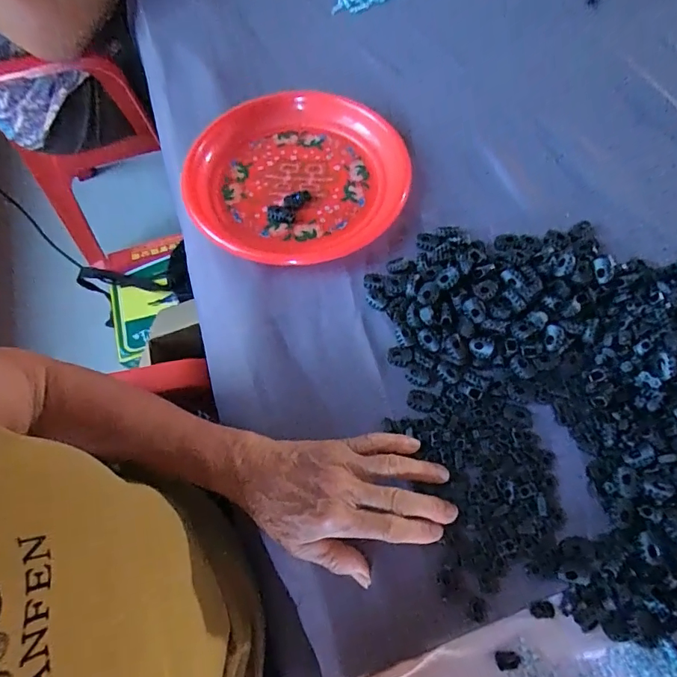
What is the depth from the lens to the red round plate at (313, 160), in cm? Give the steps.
Opposite edges: (180, 179), (412, 179)
True span across the view ≈ 24.0 cm
Apparent span = 412 - 180 = 232 px
Focal length ≈ 460 px
Depth = focal length * true span / apparent span = 460 * 24.0 / 232 = 47.6 cm
